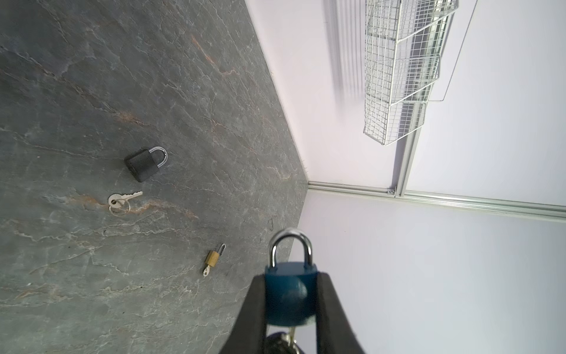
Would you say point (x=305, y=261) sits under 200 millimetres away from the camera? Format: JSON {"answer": true}
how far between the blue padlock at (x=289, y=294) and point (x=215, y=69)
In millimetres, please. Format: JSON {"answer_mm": 398}
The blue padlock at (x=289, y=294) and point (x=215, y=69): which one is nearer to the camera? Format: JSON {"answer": "blue padlock at (x=289, y=294)"}
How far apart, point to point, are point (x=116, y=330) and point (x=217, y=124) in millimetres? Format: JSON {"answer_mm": 322}
